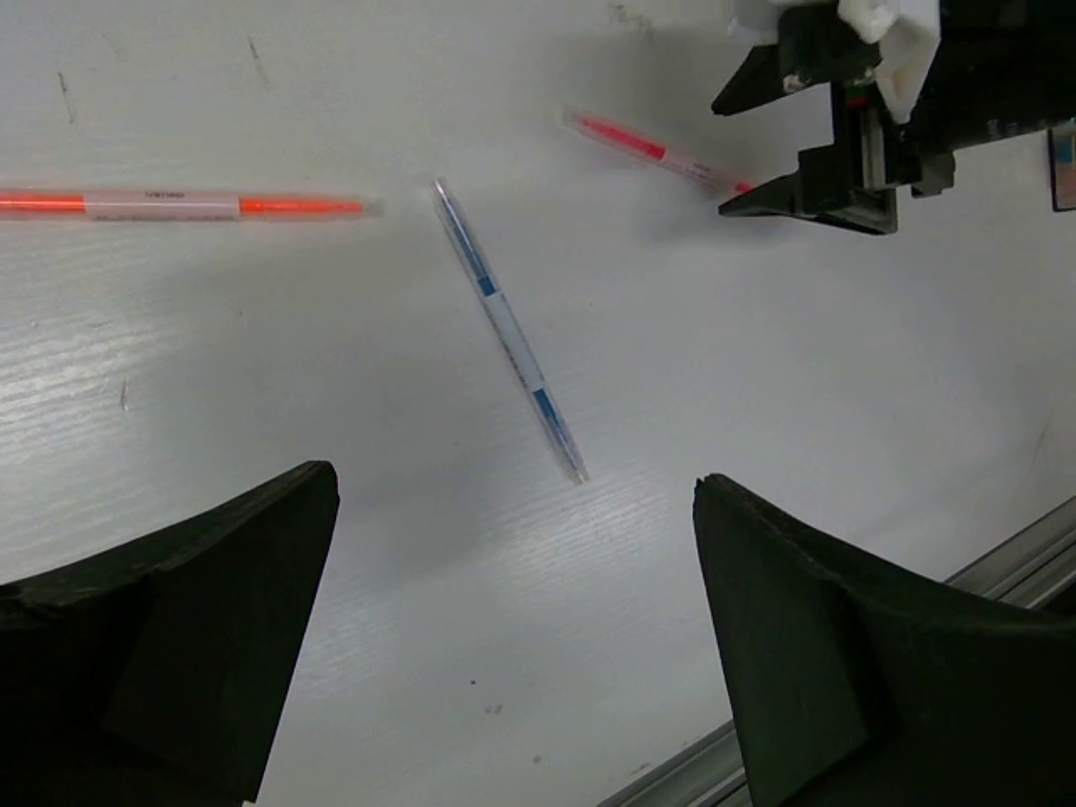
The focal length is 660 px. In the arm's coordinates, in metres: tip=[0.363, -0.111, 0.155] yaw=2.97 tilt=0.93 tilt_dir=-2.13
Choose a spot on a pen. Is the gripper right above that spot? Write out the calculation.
Pen: at (510, 335)
Going straight down, the gripper lands at: (371, 432)
Error right in the image ≈ 0.061 m
Error up in the image ≈ 0.042 m
Image right, in the arm's axes = (cos(yaw), sin(yaw)) = (cos(2.97), sin(2.97)) = (-0.985, 0.171)
Image up, in the arm's axes = (-sin(yaw), cos(yaw)) = (-0.171, -0.985)
Move = error right * image right + error up * image up = 0.061 * (-0.985, 0.171) + 0.042 * (-0.171, -0.985) = (-0.067, -0.031) m
Goal = tip + move = (0.363, -0.111) + (-0.067, -0.031) = (0.296, -0.142) m
Distance to move = sqrt((-0.067)^2 + (-0.031)^2) = 0.074 m
Lined up (within 0.02 m)? 0.074 >= 0.02, so no
